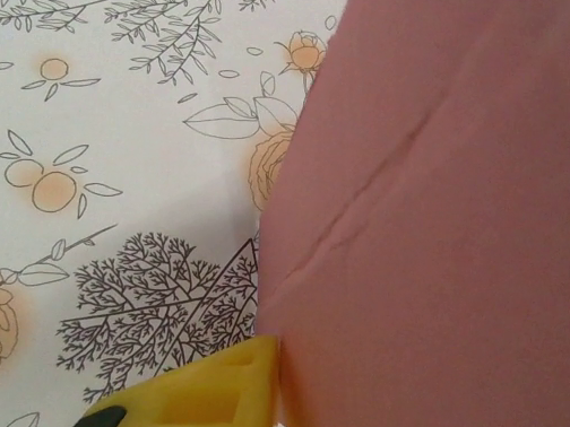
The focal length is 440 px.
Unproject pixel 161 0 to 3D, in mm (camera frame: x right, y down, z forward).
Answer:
(-46, -80, 161)

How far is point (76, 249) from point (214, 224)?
0.040 m

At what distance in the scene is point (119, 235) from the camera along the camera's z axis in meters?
0.130

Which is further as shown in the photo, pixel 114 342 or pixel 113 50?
pixel 113 50

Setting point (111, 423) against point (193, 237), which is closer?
point (111, 423)

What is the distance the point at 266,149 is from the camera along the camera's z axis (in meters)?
0.153

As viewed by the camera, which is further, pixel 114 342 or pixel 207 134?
pixel 207 134

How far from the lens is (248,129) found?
154mm

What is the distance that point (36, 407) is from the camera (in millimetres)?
111

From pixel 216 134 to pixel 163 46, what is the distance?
0.127 feet

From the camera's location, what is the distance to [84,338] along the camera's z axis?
0.119 meters

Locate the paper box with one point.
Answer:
(468, 216)

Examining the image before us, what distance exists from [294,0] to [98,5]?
7.7cm

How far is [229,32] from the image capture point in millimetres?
165

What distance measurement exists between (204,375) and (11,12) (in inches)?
5.43

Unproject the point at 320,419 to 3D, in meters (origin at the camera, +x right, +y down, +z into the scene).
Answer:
(0.006, 0.035, 0.076)

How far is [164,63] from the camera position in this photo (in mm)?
153

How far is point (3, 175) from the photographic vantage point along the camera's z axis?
0.412 feet
